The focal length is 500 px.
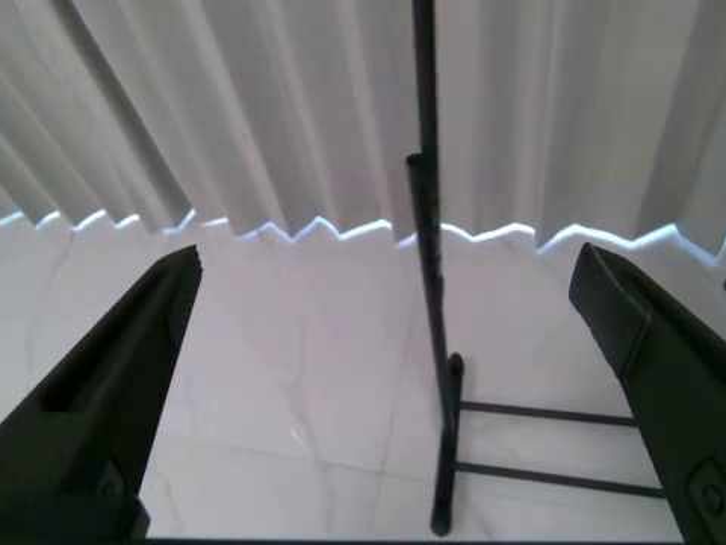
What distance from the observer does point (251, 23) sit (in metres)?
1.147

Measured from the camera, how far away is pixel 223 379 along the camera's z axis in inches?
50.91

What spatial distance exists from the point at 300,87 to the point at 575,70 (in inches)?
25.16

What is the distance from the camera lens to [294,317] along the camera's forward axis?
1397mm

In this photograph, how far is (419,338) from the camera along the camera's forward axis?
1.280 metres

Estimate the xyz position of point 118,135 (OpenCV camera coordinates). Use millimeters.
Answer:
(-751, -420, 1474)

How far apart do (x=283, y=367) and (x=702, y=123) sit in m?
1.141

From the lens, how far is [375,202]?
148.3cm

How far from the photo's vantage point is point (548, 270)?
136.2cm

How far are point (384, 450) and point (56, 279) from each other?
1290 millimetres

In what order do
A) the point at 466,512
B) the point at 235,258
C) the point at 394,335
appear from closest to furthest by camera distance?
the point at 466,512 < the point at 394,335 < the point at 235,258

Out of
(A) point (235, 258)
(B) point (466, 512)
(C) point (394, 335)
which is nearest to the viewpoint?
(B) point (466, 512)

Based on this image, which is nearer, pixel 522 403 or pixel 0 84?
pixel 522 403

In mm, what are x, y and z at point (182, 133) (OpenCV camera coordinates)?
(-529, -404, 1412)

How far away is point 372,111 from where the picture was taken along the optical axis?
4.006 feet

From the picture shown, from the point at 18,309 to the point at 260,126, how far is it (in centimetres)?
104.4

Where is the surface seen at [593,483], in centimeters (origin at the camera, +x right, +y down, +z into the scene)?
(46.0, 42.3, 98.8)

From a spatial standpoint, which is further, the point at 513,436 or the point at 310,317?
the point at 310,317

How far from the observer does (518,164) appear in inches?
50.96

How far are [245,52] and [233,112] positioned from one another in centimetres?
17.7

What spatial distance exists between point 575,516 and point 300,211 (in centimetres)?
109.2

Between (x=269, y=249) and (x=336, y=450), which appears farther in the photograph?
(x=269, y=249)

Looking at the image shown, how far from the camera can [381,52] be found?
1.127m
